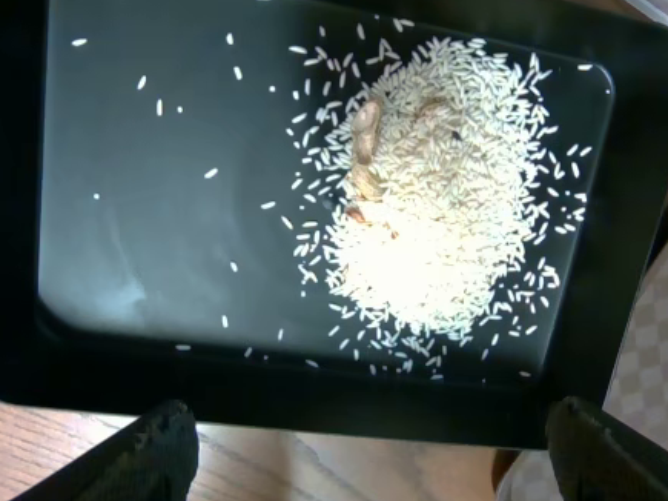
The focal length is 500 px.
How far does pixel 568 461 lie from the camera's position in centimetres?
8.6

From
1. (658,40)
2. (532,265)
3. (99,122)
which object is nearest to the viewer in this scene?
(658,40)

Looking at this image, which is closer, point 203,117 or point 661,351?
point 203,117

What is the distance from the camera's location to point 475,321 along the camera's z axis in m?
0.247

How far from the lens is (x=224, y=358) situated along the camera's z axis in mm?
244

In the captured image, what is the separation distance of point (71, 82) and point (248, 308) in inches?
4.75

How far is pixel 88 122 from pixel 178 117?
3.7cm

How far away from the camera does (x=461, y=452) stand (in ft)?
0.882

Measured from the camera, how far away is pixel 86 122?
0.706 ft

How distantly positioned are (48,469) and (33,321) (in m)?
0.080

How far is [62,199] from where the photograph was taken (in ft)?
0.729

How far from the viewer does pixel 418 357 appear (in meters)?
0.250

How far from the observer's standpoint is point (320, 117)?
219mm

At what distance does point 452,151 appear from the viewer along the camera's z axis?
0.223 m

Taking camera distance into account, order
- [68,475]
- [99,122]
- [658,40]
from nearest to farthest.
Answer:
1. [68,475]
2. [658,40]
3. [99,122]

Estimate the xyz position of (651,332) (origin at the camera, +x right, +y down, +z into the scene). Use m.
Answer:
(0.170, 0.044, 0.254)

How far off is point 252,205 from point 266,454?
5.15 inches

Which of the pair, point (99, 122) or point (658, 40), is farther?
point (99, 122)

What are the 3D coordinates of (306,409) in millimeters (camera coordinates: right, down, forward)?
(-12, 71, 224)

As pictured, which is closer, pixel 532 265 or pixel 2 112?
pixel 2 112

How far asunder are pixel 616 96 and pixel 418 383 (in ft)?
0.552

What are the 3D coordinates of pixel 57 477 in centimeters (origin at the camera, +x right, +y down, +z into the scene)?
(-3.6, 3.0, 6.8)

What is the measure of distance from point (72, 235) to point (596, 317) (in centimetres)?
24.1
